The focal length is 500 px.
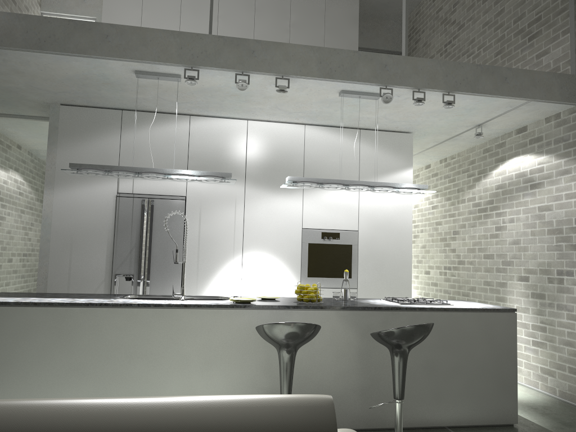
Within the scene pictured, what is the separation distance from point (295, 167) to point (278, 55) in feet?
5.68

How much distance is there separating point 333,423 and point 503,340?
102 inches

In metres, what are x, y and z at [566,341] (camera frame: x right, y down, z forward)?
(2.83, 1.27, 5.06)

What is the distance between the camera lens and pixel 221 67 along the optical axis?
440cm

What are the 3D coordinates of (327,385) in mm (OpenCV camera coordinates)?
(313, 1339, 3939)

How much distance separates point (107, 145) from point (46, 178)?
2.42 feet

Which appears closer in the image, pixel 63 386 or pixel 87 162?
pixel 63 386

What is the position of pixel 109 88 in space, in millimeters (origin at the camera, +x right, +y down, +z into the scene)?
(-1784, -1283, 4999)

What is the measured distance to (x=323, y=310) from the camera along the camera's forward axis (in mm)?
3986

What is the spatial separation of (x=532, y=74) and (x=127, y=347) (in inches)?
178

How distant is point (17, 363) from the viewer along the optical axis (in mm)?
3545

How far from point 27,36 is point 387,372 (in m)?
4.04

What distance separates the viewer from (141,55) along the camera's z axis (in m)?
4.28

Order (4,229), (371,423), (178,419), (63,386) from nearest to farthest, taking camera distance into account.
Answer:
(178,419) → (63,386) → (371,423) → (4,229)

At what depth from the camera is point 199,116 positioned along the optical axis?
19.1 feet

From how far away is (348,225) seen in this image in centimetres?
606

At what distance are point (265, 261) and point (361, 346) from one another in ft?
6.84

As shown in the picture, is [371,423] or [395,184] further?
[395,184]

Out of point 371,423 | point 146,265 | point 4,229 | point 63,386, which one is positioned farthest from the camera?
point 4,229

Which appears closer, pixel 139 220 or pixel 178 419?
pixel 178 419

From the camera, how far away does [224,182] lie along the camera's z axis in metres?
4.63

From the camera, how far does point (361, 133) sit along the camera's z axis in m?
6.19

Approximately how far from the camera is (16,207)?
599 centimetres
